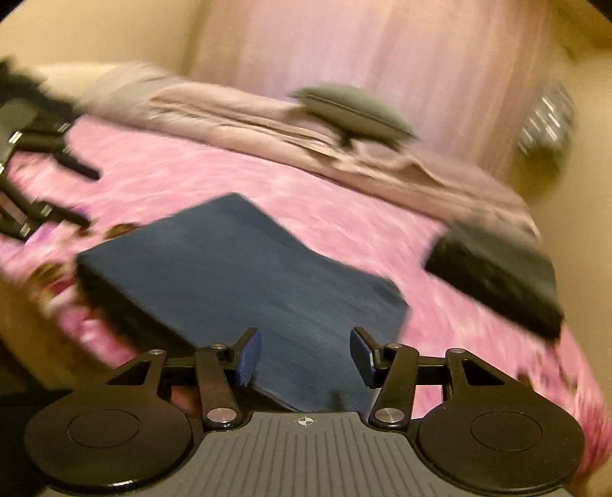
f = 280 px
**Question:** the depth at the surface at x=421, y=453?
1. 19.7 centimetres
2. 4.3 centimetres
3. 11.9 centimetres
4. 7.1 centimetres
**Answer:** 2.

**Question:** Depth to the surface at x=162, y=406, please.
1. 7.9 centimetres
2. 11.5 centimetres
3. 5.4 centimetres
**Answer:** 3.

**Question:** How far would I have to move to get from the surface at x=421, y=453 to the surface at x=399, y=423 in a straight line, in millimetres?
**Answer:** 10 millimetres.

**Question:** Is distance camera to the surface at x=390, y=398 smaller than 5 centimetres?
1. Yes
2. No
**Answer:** 2.

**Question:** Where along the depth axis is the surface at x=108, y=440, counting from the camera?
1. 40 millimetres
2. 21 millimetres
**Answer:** 1.

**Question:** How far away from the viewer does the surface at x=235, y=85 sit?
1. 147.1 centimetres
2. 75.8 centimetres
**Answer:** 2.

